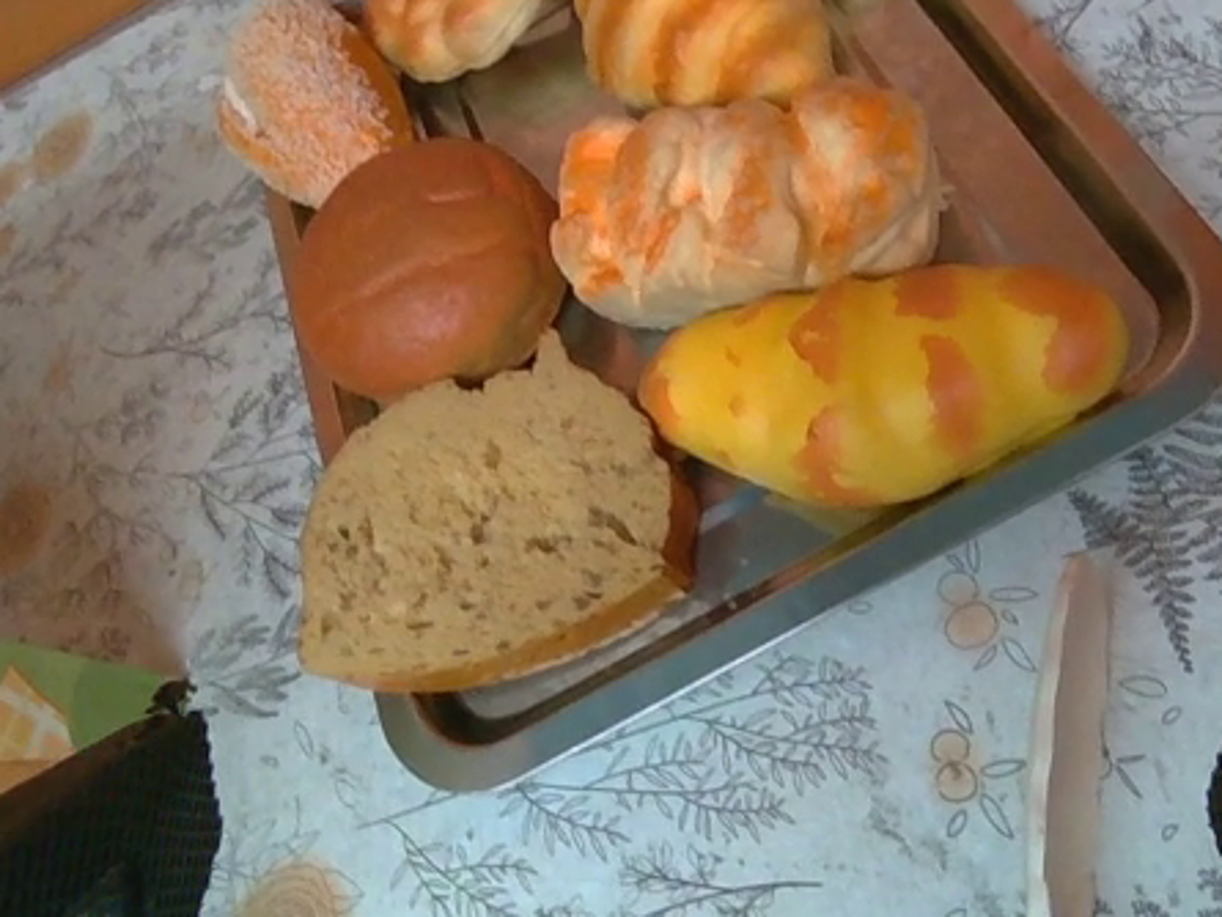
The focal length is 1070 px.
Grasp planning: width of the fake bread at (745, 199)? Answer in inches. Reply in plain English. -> In reality, the fake bread at (745, 199) is 2.1 in wide.
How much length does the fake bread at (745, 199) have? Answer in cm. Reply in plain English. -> The actual length of the fake bread at (745, 199) is close to 10.8 cm.
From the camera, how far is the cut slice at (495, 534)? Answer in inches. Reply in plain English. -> The depth of the cut slice at (495, 534) is 11.5 in.
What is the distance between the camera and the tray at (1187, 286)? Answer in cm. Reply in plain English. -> The range from the camera to the tray at (1187, 286) is 26.2 cm.
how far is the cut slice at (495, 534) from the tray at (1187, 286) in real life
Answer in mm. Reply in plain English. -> The Euclidean distance from the tray at (1187, 286) to the cut slice at (495, 534) measures 189 mm.
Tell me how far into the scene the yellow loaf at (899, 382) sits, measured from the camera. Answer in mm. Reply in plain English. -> The camera is separated from the yellow loaf at (899, 382) by 250 mm.
